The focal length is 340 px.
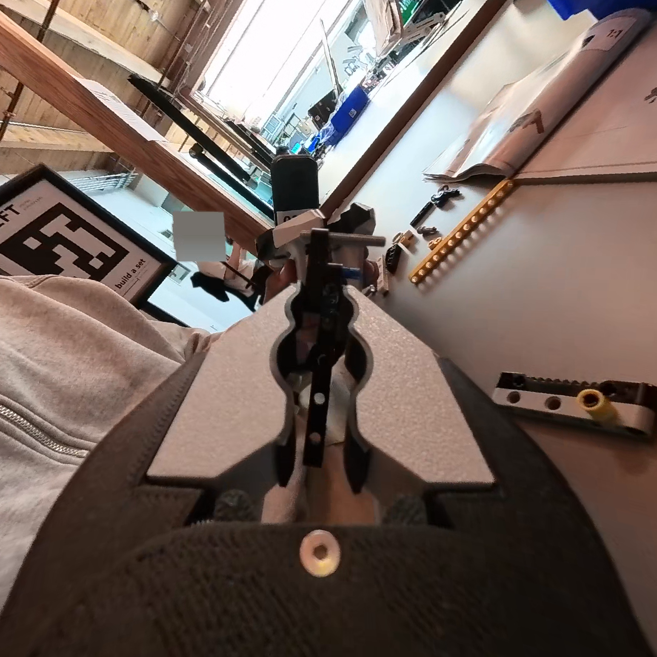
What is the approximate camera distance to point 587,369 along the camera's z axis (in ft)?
0.45

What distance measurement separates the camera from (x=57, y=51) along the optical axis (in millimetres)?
3270

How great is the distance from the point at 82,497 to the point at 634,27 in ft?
1.23

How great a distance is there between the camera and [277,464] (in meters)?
0.07

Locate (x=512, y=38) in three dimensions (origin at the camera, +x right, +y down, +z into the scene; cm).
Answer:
(25.9, -41.3, 47.8)

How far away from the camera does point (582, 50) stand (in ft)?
0.80

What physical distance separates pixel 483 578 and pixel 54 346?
360 millimetres

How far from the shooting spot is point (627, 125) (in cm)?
19.2

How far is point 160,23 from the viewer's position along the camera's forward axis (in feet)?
14.61

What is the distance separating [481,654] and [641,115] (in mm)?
263

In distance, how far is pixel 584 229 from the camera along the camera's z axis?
0.18 metres

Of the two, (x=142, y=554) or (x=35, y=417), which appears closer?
(x=142, y=554)

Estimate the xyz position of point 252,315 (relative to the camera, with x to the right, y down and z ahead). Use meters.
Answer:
(-0.025, -0.004, 0.109)

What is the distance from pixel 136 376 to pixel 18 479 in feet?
0.40

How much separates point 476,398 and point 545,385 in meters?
0.08

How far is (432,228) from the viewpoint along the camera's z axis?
31.5cm

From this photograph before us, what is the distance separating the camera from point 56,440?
0.24m

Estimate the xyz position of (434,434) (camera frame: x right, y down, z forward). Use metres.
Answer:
(0.022, 0.022, 0.074)

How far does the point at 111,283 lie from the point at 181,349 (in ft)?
1.23
